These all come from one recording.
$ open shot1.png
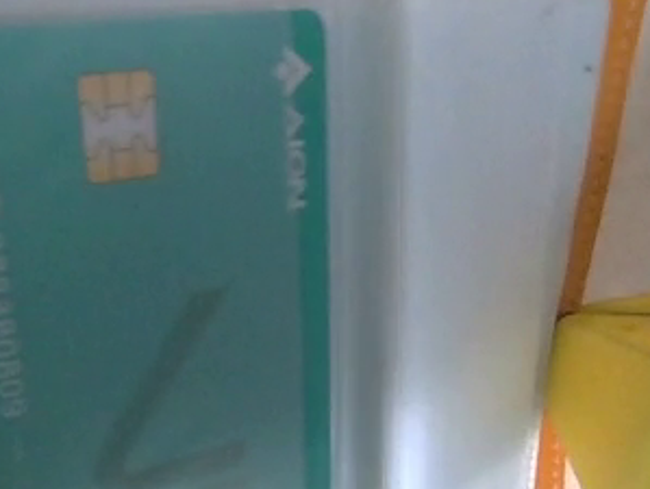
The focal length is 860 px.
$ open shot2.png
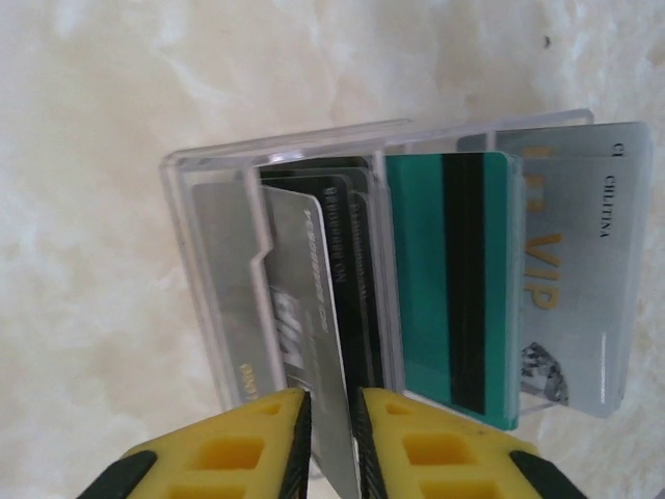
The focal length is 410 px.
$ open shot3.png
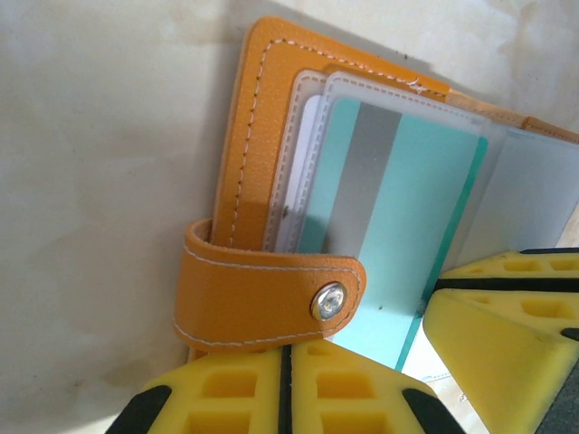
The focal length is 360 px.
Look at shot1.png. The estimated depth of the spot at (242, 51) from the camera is 0.090 m.
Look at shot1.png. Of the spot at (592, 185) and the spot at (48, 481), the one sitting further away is the spot at (592, 185).
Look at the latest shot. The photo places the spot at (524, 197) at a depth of 0.126 m.
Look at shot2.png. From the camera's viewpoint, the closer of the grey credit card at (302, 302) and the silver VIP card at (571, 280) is the grey credit card.
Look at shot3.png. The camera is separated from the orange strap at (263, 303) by 0.070 m.
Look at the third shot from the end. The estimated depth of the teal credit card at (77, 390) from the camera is 0.085 m.
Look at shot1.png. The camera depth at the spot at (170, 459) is 0.094 m.
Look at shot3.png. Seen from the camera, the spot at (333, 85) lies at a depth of 0.076 m.
